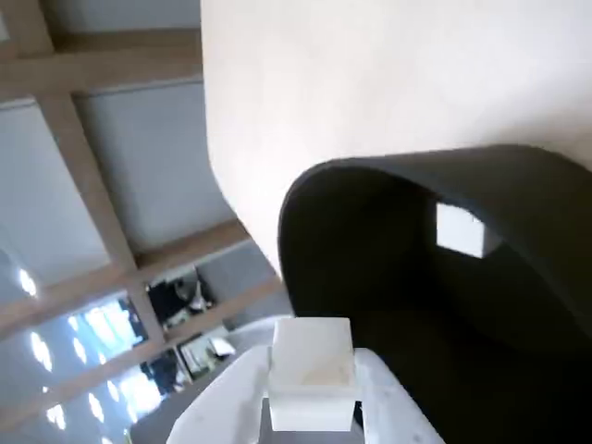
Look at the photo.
Need to know if pixel x=511, y=336 is further from the camera than pixel x=304, y=140.
a: Yes
b: No
b
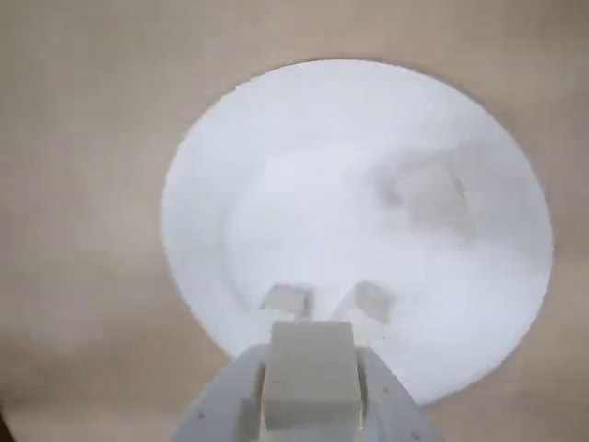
Need to know if pixel x=387, y=188 is further from the camera than pixel x=304, y=286.
a: No
b: Yes
a
